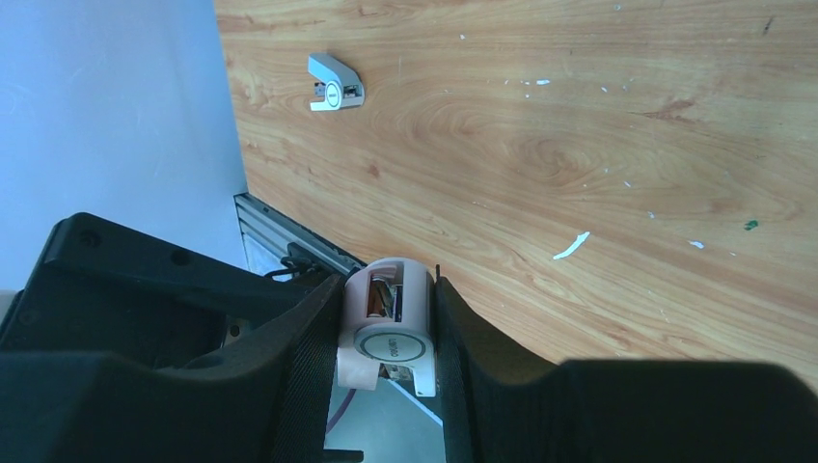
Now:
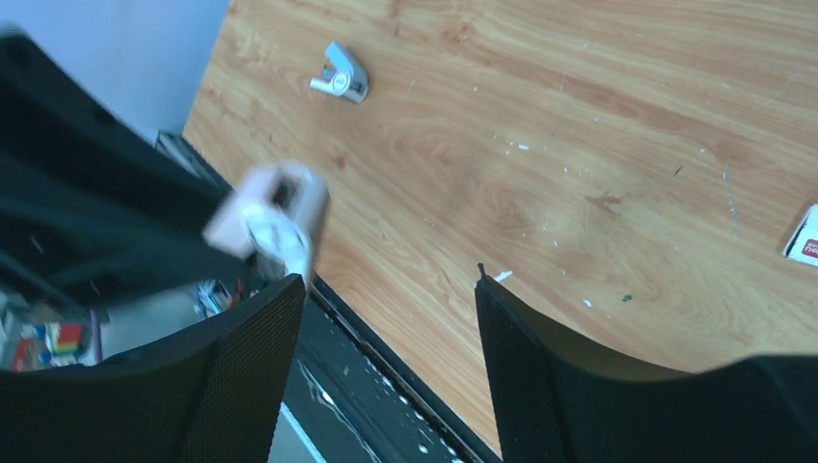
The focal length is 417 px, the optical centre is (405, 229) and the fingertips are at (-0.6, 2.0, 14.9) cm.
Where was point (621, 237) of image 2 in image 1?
[713, 149]
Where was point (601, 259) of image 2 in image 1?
[695, 186]
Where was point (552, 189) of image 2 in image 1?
[596, 120]
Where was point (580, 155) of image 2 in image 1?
[615, 64]
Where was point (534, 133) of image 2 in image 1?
[549, 59]
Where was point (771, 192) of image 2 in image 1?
out of view
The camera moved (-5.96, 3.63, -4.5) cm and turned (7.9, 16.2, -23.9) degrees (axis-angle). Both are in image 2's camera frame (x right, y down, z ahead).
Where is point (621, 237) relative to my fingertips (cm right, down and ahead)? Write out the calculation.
Match in image 1: (713, 149)
Lens distortion: small
With the camera's turn undone = (713, 149) rotated by (-7.9, -16.2, 23.9) degrees = (556, 304)
Parallax in y = 304 - 237 = 67 px
Pixels from centre = 304 - 229 = 75 px
Depth = (focal length * move down - pixels from centre * move ahead) / parallax = (417 * 3.63 - 75 * (-4.5)) / 67 = (1513.71 - (-337.5)) / 67 = 1851.21 / 67 = 27.6 cm
Right of the camera ~ 14.5 cm
Down from the camera ~ 0.6 cm
From the fingertips = (right, down, depth) - fingertips = (14.5, 0.6, 27.6) - (-0.6, 2.0, 14.9) = (15.1, -1.4, 12.7) cm
Would the fingertips close on that exact spot? no
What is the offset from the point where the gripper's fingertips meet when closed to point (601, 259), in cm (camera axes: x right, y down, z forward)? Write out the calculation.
Match in image 1: (695, 186)
Lens distortion: small
With the camera's turn undone = (695, 186) rotated by (-7.9, -16.2, 23.9) degrees = (533, 328)
Parallax in y = 328 - 259 = 69 px
Pixels from centre = 328 - 229 = 99 px
Depth = (focal length * move down - pixels from centre * move ahead) / parallax = (417 * 3.63 - 99 * (-4.5)) / 69 = (1513.71 - (-445.5)) / 69 = 1959.21 / 69 = 28.4 cm
Right of the camera ~ 13.5 cm
Down from the camera ~ 2.1 cm
From the fingertips = (right, down, depth) - fingertips = (13.5, 2.1, 28.4) - (-0.6, 2.0, 14.9) = (14.1, 0.1, 13.5) cm
Would the fingertips close on that exact spot? no
